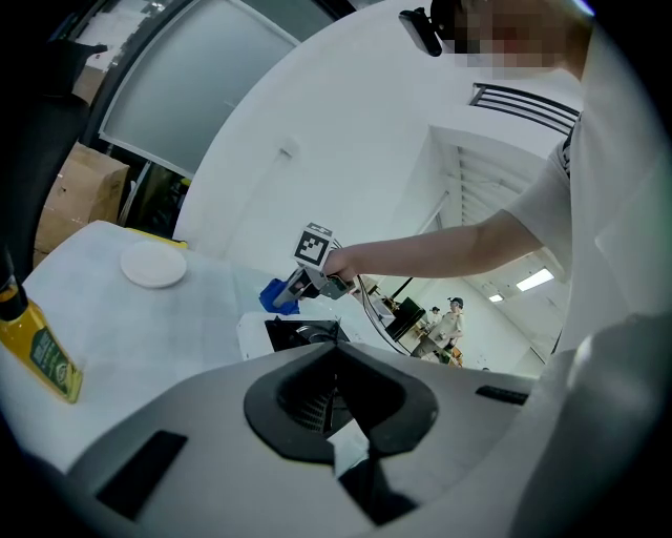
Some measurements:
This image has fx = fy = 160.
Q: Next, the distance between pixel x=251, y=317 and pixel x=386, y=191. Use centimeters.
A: The distance is about 150 cm.
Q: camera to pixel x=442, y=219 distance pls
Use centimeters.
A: Its depth is about 257 cm.
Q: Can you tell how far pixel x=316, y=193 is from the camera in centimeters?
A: About 105 cm.
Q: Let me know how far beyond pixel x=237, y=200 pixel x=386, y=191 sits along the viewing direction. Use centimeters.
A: Looks like 55 cm.
